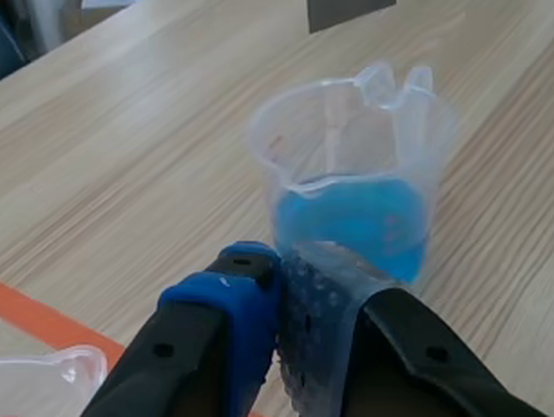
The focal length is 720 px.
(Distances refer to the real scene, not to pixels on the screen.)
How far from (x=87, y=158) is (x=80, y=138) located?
33 millimetres

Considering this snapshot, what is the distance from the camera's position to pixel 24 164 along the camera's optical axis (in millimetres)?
507

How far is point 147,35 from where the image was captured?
675mm

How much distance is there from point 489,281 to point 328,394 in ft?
0.93

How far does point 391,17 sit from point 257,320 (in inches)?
22.96

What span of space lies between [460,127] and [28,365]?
1.145ft

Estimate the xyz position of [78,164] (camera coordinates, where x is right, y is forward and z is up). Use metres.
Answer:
(-0.141, 0.499, 0.031)

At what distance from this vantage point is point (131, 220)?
43.8 centimetres

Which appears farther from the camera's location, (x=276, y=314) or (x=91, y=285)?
(x=91, y=285)

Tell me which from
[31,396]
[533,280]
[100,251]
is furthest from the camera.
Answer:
[100,251]

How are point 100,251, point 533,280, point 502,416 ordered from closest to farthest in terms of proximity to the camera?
point 502,416 < point 533,280 < point 100,251

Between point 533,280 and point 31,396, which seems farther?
point 533,280

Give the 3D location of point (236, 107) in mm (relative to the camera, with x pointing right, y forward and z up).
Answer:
(-32, 542, 74)

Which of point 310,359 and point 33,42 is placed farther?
point 33,42

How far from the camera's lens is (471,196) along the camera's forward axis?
42.7cm

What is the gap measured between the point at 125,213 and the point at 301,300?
351 millimetres

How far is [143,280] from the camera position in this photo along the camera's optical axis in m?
0.39

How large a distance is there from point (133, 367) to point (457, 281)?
12.23 inches

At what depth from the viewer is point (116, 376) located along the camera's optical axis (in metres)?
0.08

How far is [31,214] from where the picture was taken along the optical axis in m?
0.45

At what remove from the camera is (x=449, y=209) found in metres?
0.42

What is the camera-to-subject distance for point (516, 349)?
0.33 metres

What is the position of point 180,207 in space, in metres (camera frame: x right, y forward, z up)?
(-0.061, 0.444, 0.000)
